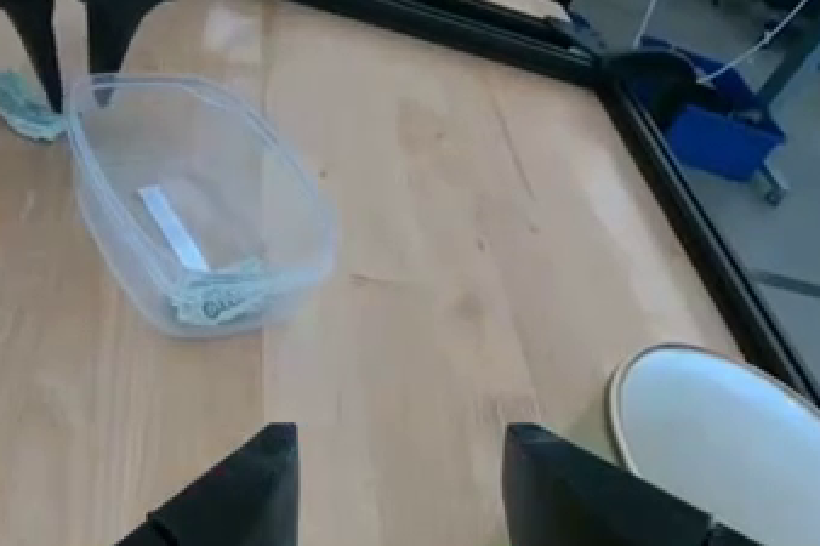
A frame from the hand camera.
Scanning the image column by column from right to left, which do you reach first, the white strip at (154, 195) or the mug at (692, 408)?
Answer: The mug
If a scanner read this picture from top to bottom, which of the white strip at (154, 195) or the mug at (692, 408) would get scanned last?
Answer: The mug
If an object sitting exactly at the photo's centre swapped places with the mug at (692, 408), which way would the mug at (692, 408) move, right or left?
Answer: Left
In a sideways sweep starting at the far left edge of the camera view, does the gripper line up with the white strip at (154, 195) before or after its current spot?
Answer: Before
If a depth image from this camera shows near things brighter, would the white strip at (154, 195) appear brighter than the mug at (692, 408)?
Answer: No
